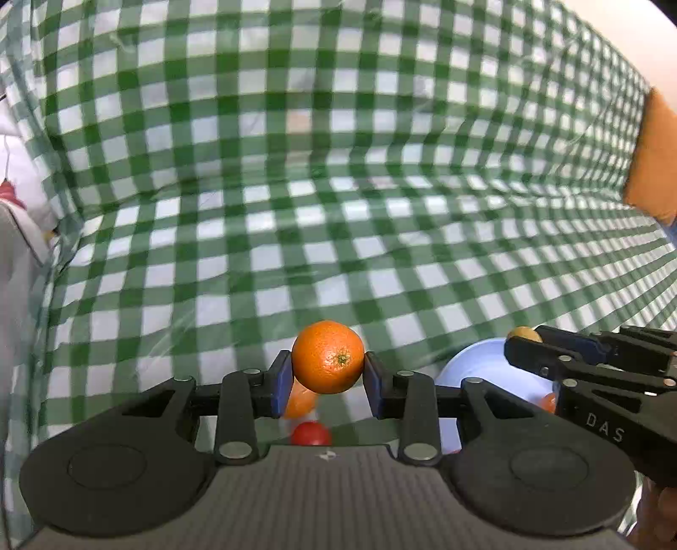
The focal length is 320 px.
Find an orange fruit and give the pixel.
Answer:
(549,401)

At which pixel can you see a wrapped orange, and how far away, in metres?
(298, 401), 0.234 metres

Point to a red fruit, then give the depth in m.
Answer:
[309,433], 0.223 m

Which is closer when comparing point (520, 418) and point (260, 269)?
point (520, 418)

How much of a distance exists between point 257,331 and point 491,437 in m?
0.251

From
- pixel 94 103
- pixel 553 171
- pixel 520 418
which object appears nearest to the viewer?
pixel 520 418

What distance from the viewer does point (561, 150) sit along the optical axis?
498 mm

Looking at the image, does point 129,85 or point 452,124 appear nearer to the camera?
point 129,85

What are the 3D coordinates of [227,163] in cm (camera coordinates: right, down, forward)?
(-13.6, -15.7, 38.0)

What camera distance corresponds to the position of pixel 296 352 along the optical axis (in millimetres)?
143

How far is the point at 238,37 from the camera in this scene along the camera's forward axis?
270 mm

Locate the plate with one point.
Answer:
(486, 372)

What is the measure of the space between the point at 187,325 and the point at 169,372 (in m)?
0.051

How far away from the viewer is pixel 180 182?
0.374 meters

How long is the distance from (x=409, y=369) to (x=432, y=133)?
1.180ft

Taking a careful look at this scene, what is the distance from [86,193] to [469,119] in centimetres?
58.7

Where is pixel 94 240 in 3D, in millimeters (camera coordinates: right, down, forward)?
(-309, -54, 325)

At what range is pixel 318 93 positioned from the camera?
0.355 meters

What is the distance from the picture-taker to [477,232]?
1.340 ft

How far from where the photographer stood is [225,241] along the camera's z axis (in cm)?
34.8

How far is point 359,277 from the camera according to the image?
33.9cm
